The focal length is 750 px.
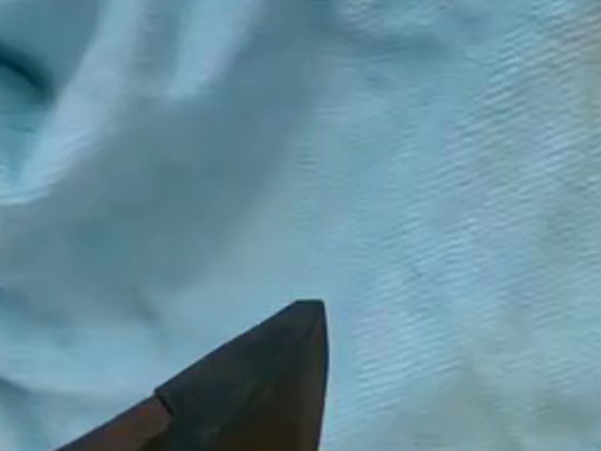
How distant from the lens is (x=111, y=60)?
0.172 m

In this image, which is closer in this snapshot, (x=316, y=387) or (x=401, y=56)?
(x=316, y=387)

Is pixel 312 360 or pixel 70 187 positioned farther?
pixel 70 187

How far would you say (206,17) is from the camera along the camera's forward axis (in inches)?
6.62

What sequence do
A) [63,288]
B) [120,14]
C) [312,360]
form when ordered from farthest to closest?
[63,288] > [120,14] > [312,360]

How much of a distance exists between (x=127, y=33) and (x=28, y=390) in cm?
10.8

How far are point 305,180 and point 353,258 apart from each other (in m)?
0.023

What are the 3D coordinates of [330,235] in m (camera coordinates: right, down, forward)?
(0.008, 0.003, 0.186)

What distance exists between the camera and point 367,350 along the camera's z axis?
0.605 ft

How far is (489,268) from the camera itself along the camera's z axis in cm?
17.0

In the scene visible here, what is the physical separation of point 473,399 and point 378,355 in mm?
26

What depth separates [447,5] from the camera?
165 millimetres

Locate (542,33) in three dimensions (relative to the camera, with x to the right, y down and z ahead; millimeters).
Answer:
(52, -42, 155)

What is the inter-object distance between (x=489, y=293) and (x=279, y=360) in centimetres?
9.8

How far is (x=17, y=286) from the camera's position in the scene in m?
0.201

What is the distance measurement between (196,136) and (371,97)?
42 mm

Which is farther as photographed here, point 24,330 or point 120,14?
point 24,330

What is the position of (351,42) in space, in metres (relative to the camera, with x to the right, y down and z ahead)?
(0.012, -0.043, 0.174)

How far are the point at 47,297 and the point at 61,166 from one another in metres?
0.046

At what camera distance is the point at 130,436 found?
69 millimetres

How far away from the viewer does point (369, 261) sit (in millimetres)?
182

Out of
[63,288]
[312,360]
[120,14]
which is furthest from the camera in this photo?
[63,288]

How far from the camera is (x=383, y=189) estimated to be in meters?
0.178
